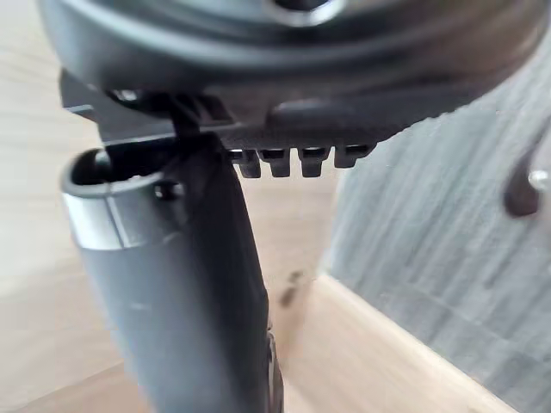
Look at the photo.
Check whether point (461,309) lies at a greater depth than point (21,255). Answer: Yes.
Check whether point (177,131) lies at a greater depth than point (339,255). Answer: No.
Check whether point (207,200) lies at a greater depth than point (386,246). Answer: No.
Point (120,315): less than 10 cm from camera? Answer: Yes.
Estimate the real-world distance between point (21,255) and point (339,255). Give it in centimetres. Roughly is fine. Digits only. Answer: 63
What is the Euclidean distance between point (177,131) and point (386,246) (centimetres)? Roughly is fine. Digits only. Answer: 64
What's the distance between point (461,309) and point (120,315) (centimetres)? Roughly is fine. Digits only. Answer: 66
